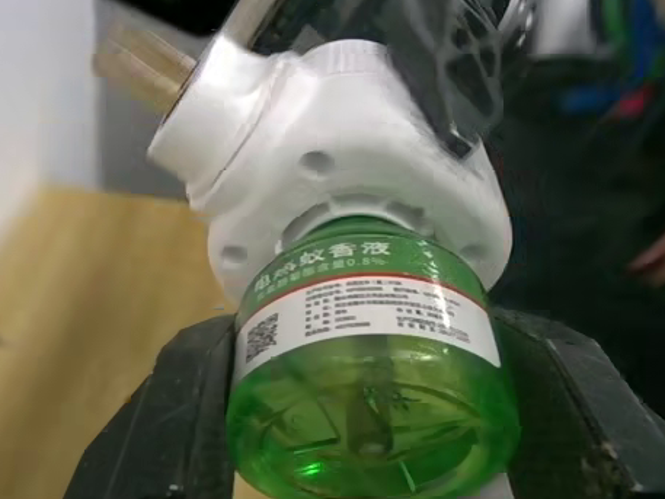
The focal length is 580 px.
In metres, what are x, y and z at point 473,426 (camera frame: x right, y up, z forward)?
(0.018, -0.023, 0.074)

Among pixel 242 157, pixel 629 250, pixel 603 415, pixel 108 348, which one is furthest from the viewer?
pixel 629 250

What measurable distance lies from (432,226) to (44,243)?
1.490 feet

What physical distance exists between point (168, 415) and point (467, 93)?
7.8 cm

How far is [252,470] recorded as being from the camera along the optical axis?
0.079 m

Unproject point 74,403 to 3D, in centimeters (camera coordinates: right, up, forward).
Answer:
(-16.3, -9.7, 35.3)

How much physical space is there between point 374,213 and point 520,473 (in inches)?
1.87

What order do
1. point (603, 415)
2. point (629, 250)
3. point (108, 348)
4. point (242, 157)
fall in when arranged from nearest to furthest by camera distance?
point (603, 415)
point (242, 157)
point (108, 348)
point (629, 250)

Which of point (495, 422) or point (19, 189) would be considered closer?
point (495, 422)

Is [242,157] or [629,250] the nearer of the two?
[242,157]

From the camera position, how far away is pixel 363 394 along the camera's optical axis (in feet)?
0.229

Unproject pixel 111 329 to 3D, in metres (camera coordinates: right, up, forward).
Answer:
(-0.162, -0.058, 0.414)

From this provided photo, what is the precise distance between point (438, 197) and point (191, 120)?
0.144 ft

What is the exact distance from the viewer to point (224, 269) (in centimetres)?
11.1

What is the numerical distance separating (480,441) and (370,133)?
0.051 m

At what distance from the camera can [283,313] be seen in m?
0.077

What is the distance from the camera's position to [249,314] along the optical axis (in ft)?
0.272

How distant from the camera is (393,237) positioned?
0.084m

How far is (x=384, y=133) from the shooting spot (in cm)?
9.6

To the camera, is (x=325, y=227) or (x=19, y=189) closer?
(x=325, y=227)

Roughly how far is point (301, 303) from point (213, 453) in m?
0.022

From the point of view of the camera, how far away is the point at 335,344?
7.0 centimetres

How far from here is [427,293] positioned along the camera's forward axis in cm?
7.7
